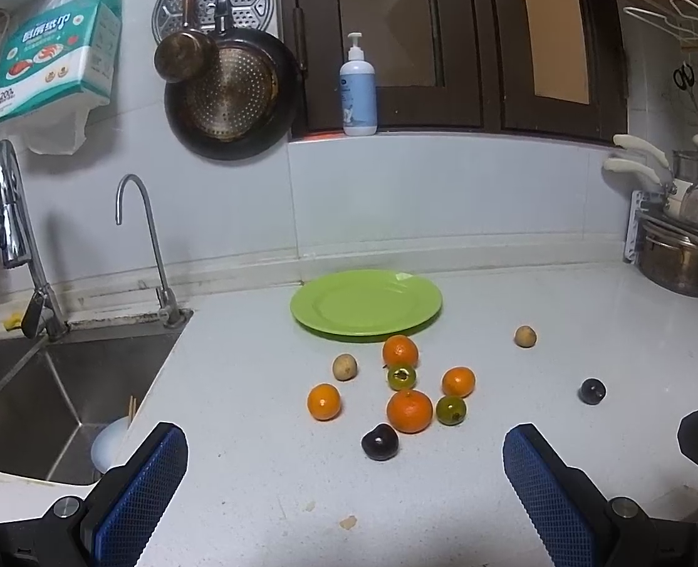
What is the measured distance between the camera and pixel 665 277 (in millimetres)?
566

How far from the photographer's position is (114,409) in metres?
0.611

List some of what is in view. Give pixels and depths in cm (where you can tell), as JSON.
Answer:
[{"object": "steel sink", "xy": [17, 400]}, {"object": "empty green plate", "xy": [366, 302], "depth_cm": 57.2}, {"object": "soap bottle", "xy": [359, 86], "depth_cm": 57.7}]

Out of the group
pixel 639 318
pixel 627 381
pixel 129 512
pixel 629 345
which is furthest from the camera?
pixel 639 318

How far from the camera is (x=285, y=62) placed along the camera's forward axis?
1.709 ft

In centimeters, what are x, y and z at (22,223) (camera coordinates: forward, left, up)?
(49.4, 57.5, 12.3)

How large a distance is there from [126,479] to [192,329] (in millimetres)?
502

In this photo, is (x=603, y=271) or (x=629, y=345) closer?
(x=629, y=345)

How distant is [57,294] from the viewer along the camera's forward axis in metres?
0.644

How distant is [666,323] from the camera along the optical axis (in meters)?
0.455

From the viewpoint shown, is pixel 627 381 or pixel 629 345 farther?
pixel 629 345

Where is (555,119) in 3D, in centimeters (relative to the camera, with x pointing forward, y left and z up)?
(67.0, -42.7, 35.0)

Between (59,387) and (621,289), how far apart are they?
1.082 metres

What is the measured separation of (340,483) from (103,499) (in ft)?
0.790

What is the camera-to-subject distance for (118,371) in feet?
1.913

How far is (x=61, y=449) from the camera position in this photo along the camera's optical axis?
535 mm

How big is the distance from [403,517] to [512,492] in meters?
0.088

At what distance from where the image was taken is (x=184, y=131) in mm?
547
